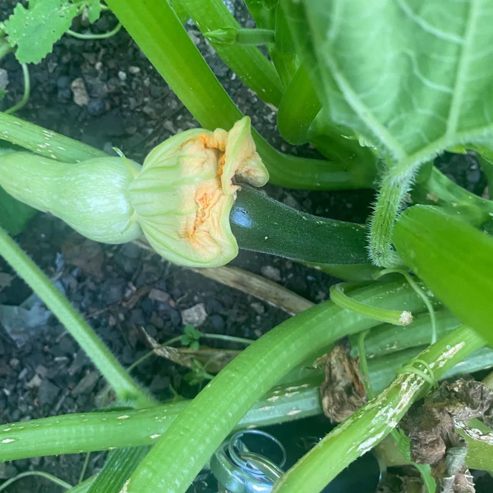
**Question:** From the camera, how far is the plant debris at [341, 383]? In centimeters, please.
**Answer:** 46.8 centimeters

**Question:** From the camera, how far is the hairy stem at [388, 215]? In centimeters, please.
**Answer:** 39.6 centimeters

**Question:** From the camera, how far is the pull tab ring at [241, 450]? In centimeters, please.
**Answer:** 49.6 centimeters

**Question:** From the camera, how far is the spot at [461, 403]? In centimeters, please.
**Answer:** 39.6 centimeters

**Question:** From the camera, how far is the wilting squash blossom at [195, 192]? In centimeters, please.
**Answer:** 41.1 centimeters

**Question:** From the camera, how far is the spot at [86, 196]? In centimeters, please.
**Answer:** 45.0 centimeters

